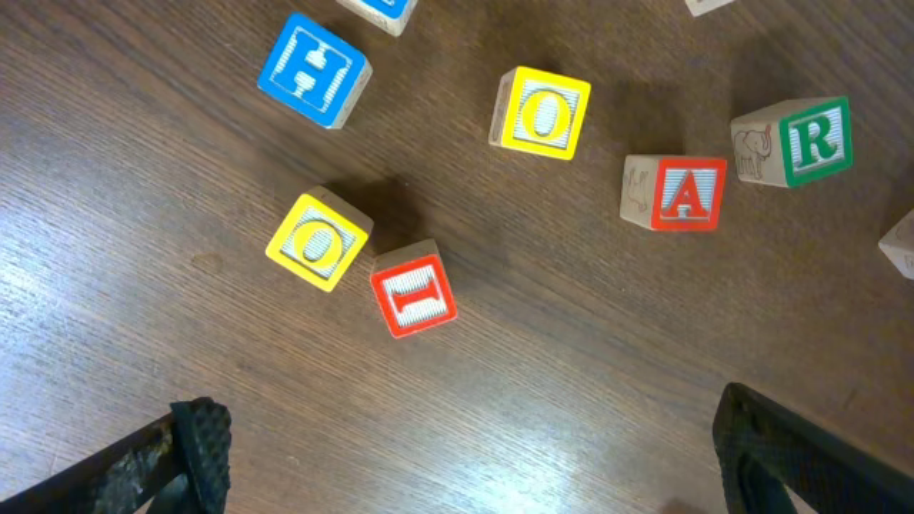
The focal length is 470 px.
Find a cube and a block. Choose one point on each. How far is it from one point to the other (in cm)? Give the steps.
Cube: pixel (791, 137), depth ≈ 18.8 cm
Block: pixel (540, 102), depth ≈ 17.7 cm
Offset across the image ≈ 10.6 cm
Depth offset = 18.8 − 17.7 = 1.1 cm
Straight-line distance = √(offset across the image² + depth offset²) = √(10.6² + 1.1²) = 10.7 cm
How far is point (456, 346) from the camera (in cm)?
23.3
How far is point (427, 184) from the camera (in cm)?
21.1
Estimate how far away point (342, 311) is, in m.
0.222
